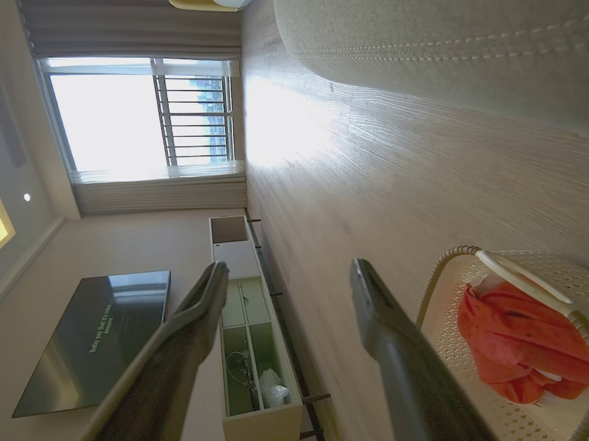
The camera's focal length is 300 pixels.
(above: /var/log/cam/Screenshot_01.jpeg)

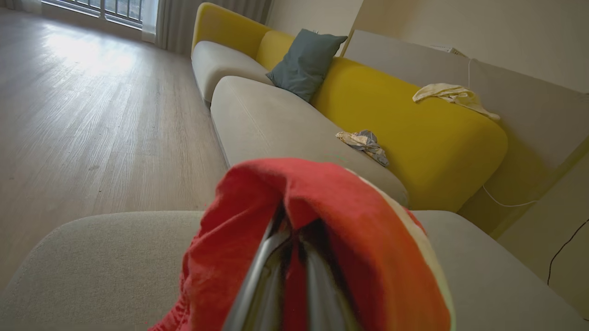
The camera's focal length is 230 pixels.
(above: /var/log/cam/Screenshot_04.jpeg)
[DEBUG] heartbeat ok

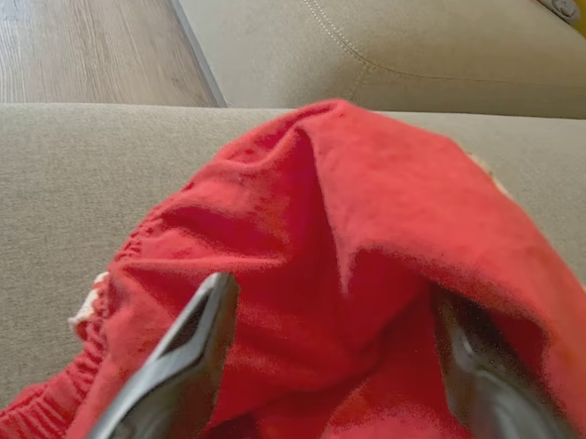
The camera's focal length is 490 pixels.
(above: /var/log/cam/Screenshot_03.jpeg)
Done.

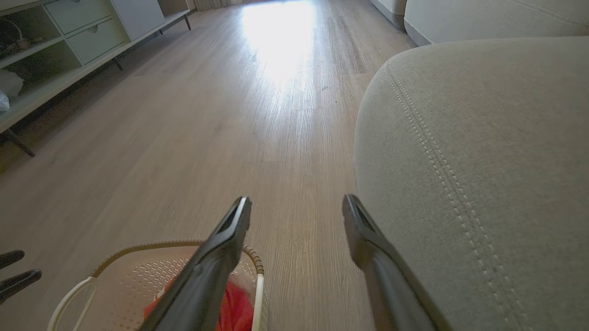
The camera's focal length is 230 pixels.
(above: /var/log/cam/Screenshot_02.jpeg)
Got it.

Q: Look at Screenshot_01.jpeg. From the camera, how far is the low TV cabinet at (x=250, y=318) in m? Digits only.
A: 1.75
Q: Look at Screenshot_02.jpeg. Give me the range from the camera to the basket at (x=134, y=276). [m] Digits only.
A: 0.39
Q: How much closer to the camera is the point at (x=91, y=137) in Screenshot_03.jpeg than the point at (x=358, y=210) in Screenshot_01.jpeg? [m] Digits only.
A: 0.67
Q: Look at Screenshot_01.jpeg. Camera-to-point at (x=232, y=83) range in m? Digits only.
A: 3.34
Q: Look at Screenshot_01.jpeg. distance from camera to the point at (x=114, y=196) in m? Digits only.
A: 3.45
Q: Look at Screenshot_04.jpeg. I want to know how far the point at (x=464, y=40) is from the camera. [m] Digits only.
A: 1.28
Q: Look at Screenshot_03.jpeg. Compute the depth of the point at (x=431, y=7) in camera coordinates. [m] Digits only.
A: 0.58
